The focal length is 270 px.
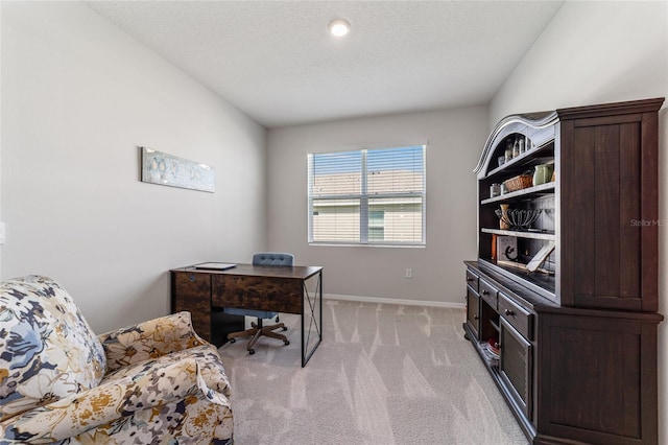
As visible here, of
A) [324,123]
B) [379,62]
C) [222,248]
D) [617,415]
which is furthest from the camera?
[324,123]

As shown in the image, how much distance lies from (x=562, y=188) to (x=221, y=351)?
2.92 meters

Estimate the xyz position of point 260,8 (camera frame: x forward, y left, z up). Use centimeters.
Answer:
(197, 54, 157)

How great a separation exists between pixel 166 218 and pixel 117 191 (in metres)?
0.51

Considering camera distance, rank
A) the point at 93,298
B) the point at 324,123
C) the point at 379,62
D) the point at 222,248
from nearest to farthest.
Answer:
the point at 93,298 → the point at 379,62 → the point at 222,248 → the point at 324,123

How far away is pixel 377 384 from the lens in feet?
6.66

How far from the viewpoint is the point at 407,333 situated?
2.92 metres

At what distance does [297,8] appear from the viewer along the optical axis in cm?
196

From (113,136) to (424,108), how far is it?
3.50 metres

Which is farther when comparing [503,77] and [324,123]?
[324,123]

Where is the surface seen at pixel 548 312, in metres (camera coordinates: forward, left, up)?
(1.38, -1.10, -0.46)

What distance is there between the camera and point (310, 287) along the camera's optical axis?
4.38m

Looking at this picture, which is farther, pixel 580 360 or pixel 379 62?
pixel 379 62

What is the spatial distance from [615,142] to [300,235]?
12.1 ft

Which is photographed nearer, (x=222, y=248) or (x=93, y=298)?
(x=93, y=298)

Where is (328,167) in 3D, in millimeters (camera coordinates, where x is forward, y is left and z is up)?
(4301, 92, 880)

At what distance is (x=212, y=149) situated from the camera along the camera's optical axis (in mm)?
3240

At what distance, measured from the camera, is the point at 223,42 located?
2346 millimetres

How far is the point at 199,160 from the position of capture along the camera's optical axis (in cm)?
304

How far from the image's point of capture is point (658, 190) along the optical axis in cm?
127

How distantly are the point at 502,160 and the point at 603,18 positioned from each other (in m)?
1.01

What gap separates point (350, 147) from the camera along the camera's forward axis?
4.12 meters

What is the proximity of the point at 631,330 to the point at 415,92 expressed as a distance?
2.90 meters
